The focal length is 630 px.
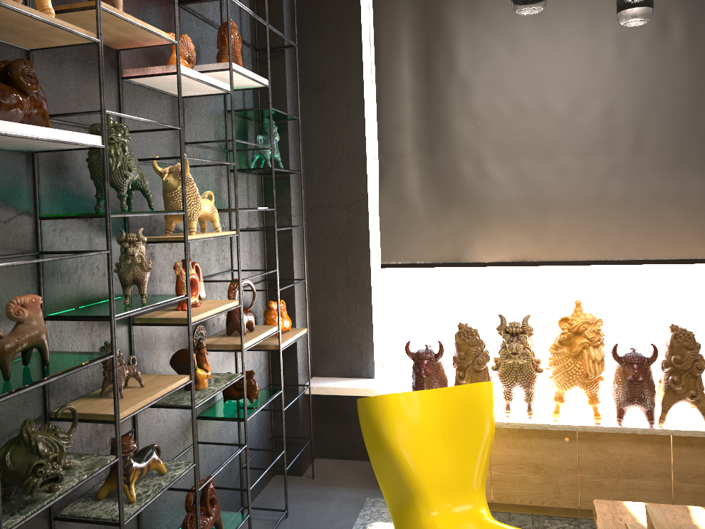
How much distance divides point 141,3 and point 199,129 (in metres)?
0.69

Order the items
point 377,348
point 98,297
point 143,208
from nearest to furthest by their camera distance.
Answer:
point 98,297 < point 143,208 < point 377,348

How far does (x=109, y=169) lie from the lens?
2146 mm

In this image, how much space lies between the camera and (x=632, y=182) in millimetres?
3771

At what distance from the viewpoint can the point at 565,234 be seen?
3897mm

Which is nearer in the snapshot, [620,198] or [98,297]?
[98,297]

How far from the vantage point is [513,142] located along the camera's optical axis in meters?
3.91

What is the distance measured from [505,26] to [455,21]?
12.5 inches

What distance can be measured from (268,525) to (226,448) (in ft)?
1.59

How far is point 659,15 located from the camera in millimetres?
3643

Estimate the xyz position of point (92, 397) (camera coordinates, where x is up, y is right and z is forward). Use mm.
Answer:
(-475, -930, 2299)

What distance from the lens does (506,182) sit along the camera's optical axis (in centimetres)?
394

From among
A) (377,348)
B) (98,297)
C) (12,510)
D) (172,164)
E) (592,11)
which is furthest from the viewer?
(377,348)

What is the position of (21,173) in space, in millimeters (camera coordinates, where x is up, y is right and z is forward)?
(294, -1068, 2012)

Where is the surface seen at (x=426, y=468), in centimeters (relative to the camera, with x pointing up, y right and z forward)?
(-88, 32, 282)

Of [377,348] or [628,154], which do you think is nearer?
[628,154]

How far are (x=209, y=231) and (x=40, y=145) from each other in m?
1.42

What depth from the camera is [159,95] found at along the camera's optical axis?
9.21 feet

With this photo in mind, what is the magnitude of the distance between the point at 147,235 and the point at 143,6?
1004 mm

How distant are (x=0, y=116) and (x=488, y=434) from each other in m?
2.30

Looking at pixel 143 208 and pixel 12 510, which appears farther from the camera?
pixel 143 208

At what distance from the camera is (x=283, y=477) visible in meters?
4.16

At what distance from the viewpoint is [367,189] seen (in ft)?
13.7
